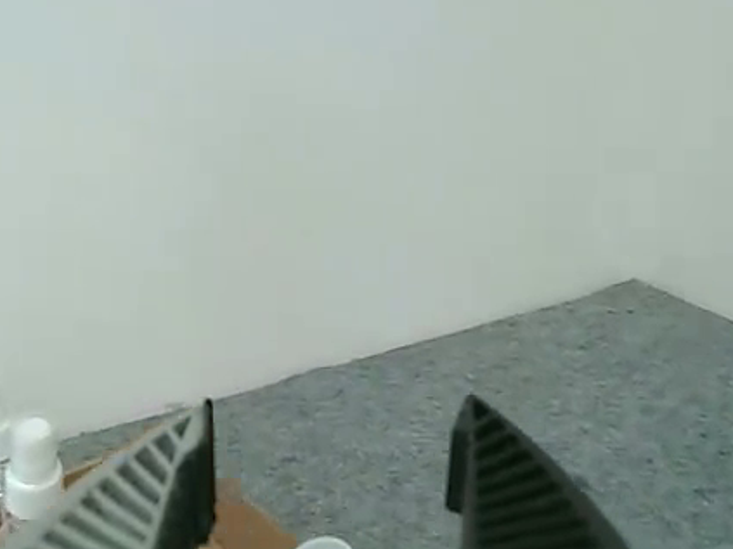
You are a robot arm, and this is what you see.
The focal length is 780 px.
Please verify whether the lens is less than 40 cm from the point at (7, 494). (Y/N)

Y

